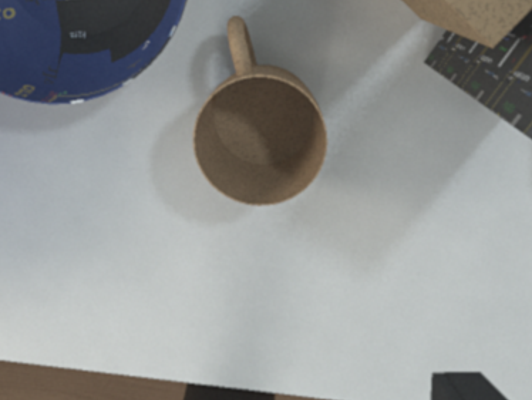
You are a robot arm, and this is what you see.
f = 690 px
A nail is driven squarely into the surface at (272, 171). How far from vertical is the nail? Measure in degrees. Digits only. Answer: 85
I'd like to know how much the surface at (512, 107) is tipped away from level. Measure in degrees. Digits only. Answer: 90
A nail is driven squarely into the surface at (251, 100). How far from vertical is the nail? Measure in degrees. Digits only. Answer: 0
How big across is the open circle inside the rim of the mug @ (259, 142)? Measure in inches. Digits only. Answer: 3.0
